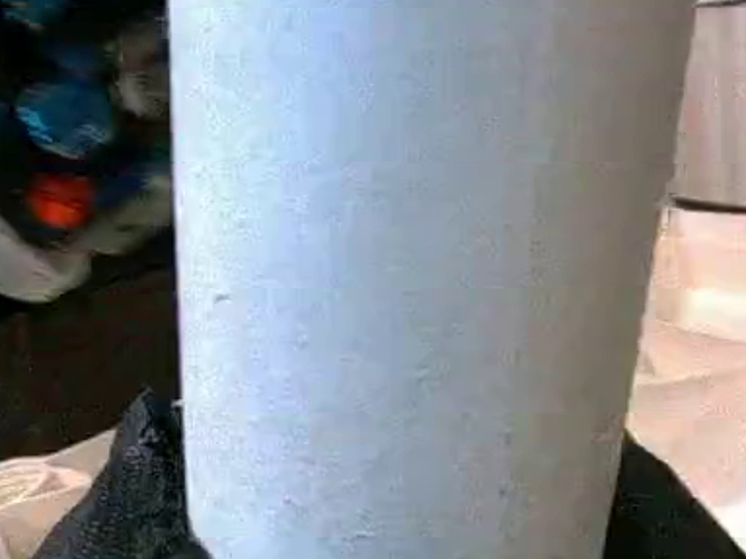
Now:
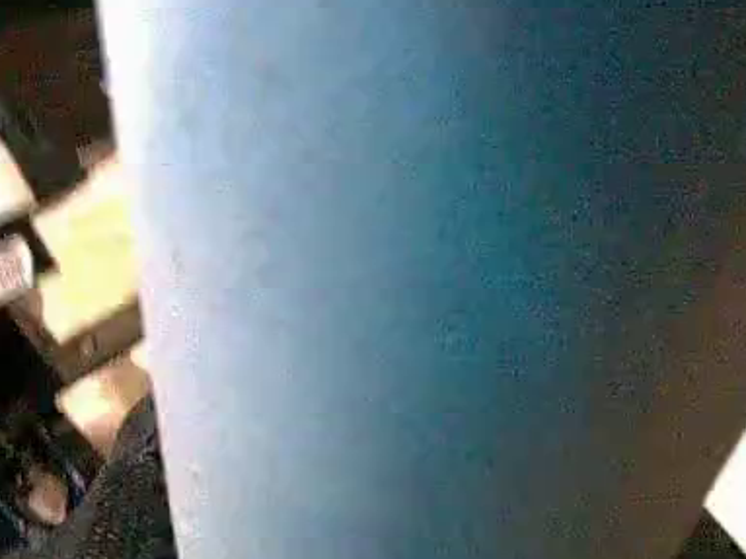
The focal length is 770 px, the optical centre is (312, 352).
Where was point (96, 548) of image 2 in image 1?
on the gripper
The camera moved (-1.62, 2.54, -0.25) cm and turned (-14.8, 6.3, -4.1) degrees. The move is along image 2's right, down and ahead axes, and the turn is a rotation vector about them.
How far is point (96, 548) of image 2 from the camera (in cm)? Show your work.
Same point in image 1: it moves with the camera, so can't triangulate
Depth by eye ≈ 7.9 cm
